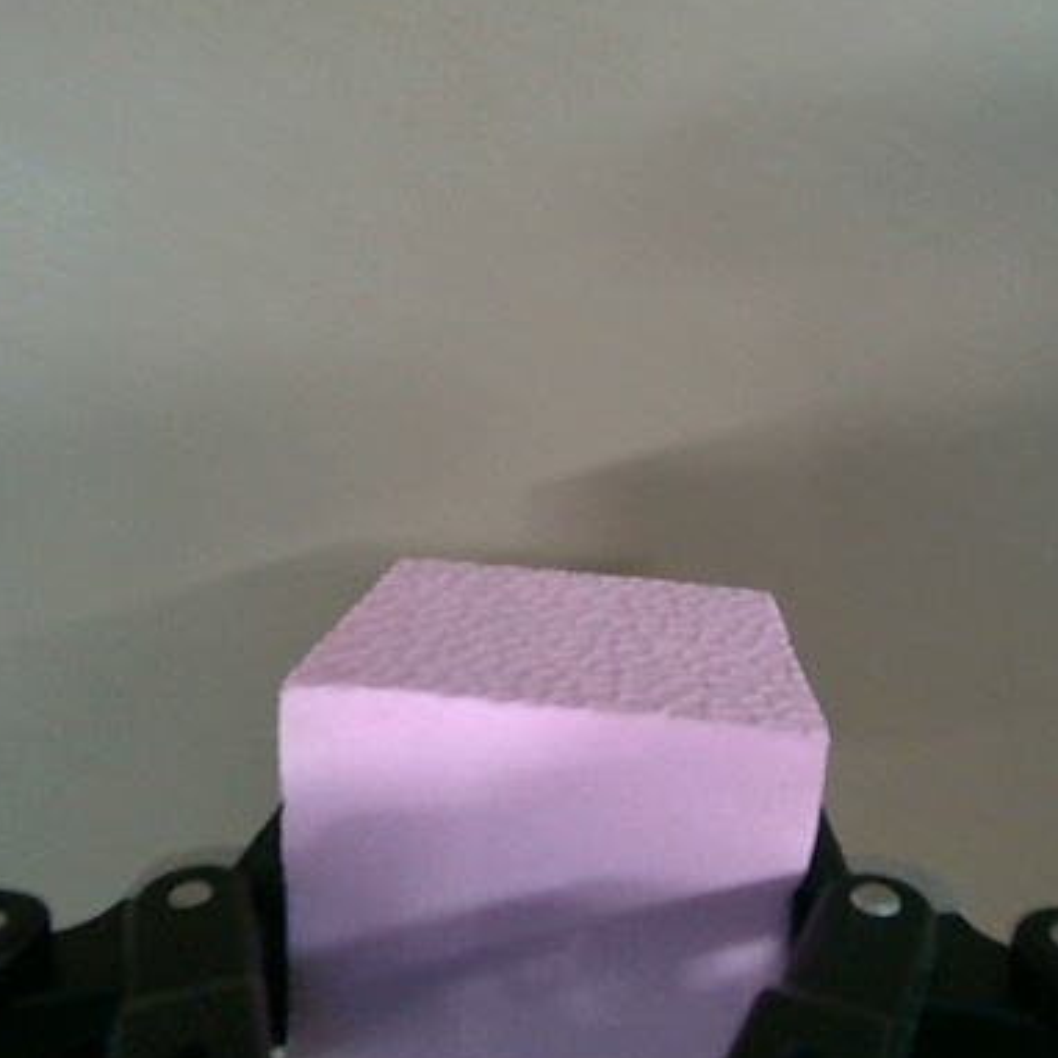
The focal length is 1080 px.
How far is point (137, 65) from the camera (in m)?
0.193
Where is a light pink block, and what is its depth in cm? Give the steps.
Location: (555, 771)
Edges: (283, 818), (818, 818)
Size in the image = 818 − 283 = 535 px
True size ≈ 5.6 cm
Depth = focal length × true size ÷ size in the image = 1080 × 5.6 ÷ 535 = 11.3 cm
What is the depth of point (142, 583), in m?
0.215
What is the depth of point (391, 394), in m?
0.209
